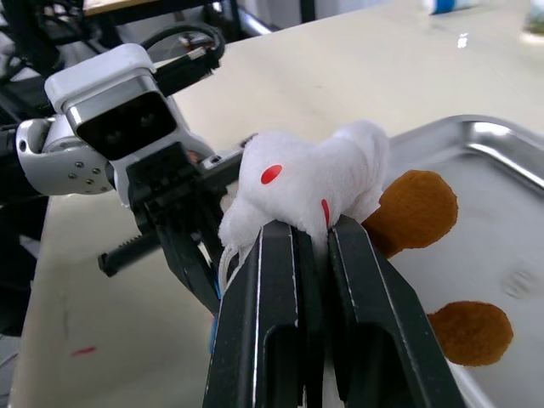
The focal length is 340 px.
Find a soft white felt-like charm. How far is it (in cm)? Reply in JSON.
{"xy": [295, 182], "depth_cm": 8.6}
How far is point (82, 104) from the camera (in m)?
0.150
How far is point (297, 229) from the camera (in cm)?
8.1
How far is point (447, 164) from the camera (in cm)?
29.7
